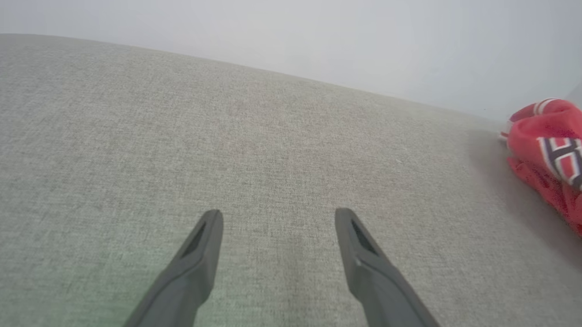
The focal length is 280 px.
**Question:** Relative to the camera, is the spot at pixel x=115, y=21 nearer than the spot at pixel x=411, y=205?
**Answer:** no

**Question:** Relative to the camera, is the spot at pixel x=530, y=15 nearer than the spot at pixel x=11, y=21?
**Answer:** no

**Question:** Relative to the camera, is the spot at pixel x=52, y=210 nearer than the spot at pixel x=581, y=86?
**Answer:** yes

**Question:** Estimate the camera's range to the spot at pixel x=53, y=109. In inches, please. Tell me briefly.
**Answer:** The depth is 7.7 in.

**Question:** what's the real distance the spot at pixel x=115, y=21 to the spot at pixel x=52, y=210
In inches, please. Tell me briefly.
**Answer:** 17.2 in or so.

